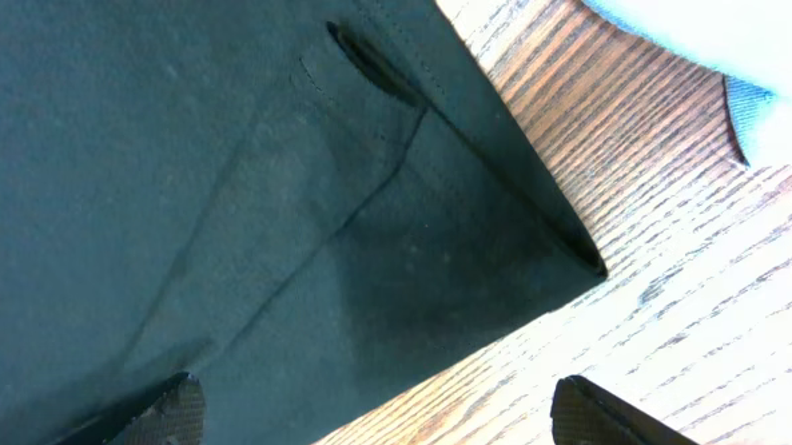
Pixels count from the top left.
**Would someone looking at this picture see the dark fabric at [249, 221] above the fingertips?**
Yes.

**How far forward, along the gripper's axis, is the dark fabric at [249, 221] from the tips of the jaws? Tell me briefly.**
Roughly 83 millimeters.

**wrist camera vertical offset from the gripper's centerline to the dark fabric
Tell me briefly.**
8 millimeters up.

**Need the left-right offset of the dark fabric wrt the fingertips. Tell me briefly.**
About 50 millimeters left, I think.

